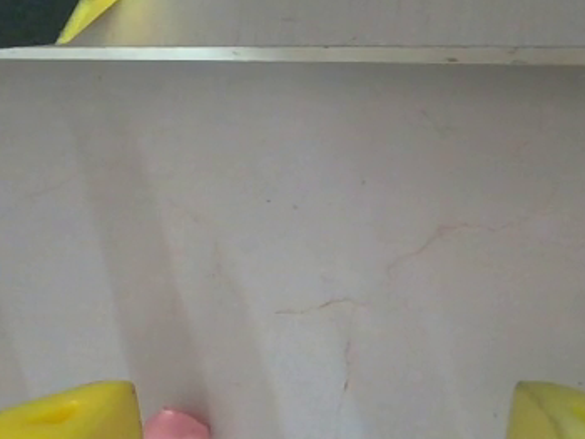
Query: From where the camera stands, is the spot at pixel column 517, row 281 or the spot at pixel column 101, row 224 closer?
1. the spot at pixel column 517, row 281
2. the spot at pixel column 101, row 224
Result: 1. the spot at pixel column 517, row 281
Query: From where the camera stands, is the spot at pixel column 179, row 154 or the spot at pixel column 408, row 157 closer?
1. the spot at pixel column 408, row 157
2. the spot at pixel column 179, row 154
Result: 1. the spot at pixel column 408, row 157
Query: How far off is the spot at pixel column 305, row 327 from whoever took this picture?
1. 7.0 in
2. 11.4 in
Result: 2. 11.4 in
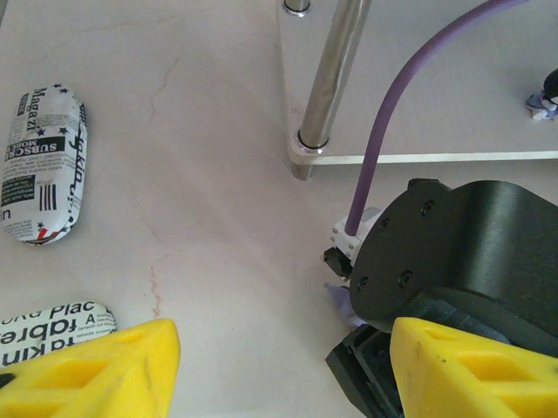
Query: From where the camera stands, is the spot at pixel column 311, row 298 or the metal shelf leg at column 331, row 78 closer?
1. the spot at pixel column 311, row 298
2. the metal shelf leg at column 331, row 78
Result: 2. the metal shelf leg at column 331, row 78
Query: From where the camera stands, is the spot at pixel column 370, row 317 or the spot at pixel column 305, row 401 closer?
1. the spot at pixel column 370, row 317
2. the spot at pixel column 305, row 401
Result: 1. the spot at pixel column 370, row 317
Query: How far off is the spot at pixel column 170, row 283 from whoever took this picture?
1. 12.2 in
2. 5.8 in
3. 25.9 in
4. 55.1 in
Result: 1. 12.2 in
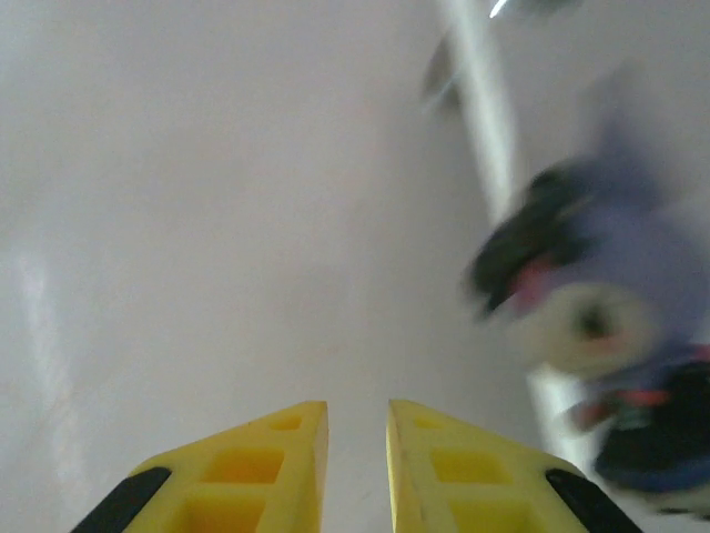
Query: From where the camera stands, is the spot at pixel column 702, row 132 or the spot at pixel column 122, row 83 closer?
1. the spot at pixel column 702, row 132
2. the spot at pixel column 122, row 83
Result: 1. the spot at pixel column 702, row 132
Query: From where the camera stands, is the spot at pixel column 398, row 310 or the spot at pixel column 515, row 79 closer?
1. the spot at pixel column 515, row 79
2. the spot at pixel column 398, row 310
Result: 1. the spot at pixel column 515, row 79
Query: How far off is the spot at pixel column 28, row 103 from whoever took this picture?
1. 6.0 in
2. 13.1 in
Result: 1. 6.0 in
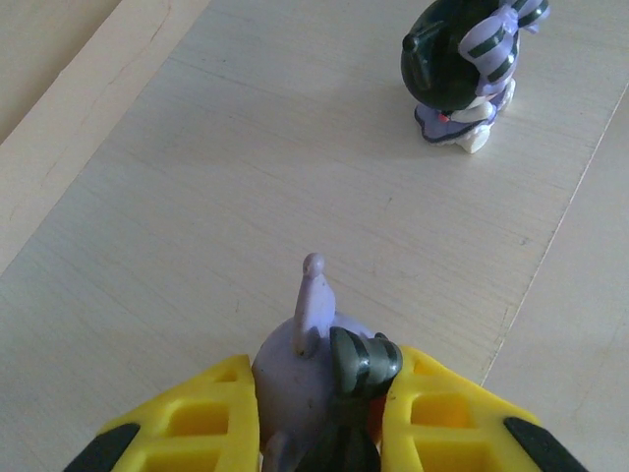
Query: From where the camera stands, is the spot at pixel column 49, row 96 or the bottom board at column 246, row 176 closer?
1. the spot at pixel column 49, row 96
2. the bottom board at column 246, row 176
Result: 2. the bottom board at column 246, row 176
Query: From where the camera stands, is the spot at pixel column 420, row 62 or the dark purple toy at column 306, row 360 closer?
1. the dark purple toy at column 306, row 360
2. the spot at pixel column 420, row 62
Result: 1. the dark purple toy at column 306, row 360
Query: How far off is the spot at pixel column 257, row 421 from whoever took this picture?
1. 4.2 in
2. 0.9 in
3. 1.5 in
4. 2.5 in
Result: 4. 2.5 in
